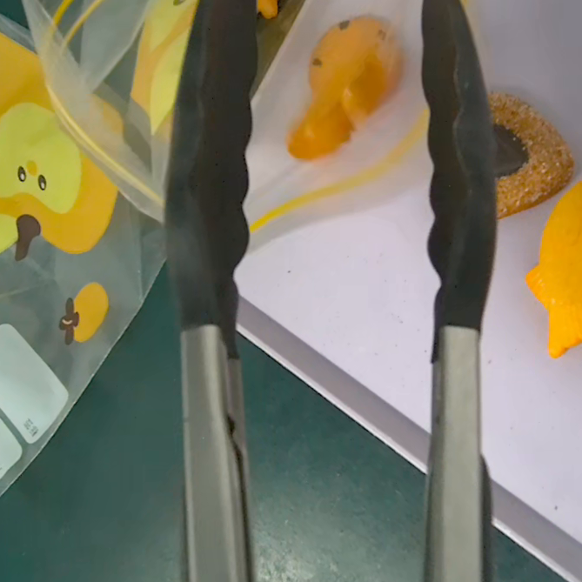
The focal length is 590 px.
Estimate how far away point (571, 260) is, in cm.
21.0
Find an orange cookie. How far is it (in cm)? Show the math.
Location: (349, 83)
Opposite edges: (309, 80), (381, 102)
Size in pixels = √((381 - 309)² + (102 - 80)²) = 75 px
Real size ≈ 3.5 cm
Distance from the camera = focal length · real size / size in pixels = 590 · 3.5 / 75 = 27.5 cm
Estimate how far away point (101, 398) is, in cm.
29.3
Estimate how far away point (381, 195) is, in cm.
25.4
